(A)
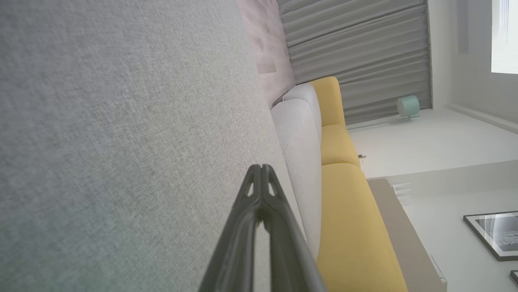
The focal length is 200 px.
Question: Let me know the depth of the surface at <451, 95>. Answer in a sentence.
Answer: The surface at <451, 95> appears at a camera distance of 2.86 m.

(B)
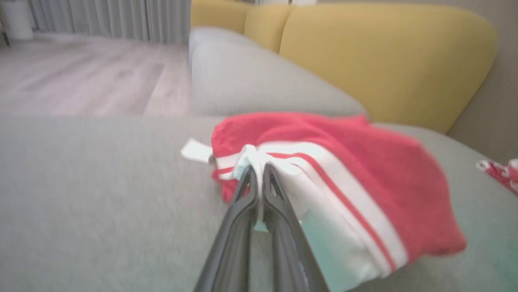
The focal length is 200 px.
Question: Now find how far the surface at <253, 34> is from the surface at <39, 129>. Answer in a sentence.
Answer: The distance from the surface at <39, 129> to the surface at <253, 34> is 2.13 m.

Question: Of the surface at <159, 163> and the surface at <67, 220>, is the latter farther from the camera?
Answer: no

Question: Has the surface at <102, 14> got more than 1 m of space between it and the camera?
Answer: yes

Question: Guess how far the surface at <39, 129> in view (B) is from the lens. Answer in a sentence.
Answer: Measured from the camera, the surface at <39, 129> in view (B) is 0.24 m away.

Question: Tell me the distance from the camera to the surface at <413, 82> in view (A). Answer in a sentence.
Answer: The z-distance from the camera to the surface at <413, 82> in view (A) is 2.99 m.

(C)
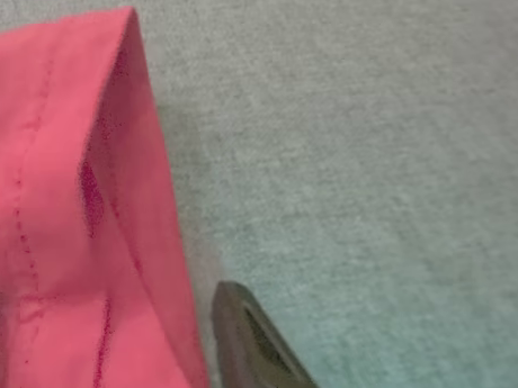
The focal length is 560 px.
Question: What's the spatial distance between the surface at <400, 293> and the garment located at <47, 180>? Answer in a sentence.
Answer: A straight line from the surface at <400, 293> to the garment located at <47, 180> would be 0.06 m long.

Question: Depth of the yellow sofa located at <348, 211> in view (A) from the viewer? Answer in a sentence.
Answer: From where the picture was taken, the yellow sofa located at <348, 211> in view (A) is about 1.13 m away.

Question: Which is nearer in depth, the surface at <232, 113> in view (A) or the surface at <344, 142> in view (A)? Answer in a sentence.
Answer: In the depth comparison of the surface at <232, 113> in view (A) and the surface at <344, 142> in view (A), the closer one is the surface at <232, 113> in view (A).

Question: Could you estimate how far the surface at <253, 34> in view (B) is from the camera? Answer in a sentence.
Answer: The photo places the surface at <253, 34> in view (B) at a depth of 2.00 m.

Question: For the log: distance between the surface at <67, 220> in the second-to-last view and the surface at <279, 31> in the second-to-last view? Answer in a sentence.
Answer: The real-world distance between the surface at <67, 220> in the second-to-last view and the surface at <279, 31> in the second-to-last view is approximately 1.66 m.

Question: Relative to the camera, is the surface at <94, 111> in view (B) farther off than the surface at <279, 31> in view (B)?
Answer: no

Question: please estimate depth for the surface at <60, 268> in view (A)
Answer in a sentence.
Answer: In camera coordinates, the surface at <60, 268> in view (A) has a depth of 0.08 m.

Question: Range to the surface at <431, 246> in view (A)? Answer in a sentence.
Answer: From where the picture was taken, the surface at <431, 246> in view (A) is about 1.36 m away.

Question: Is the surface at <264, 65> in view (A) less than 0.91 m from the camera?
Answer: no

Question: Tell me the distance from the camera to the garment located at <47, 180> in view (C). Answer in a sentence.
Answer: The estimated depth of the garment located at <47, 180> in view (C) from the camera is 0.09 m.

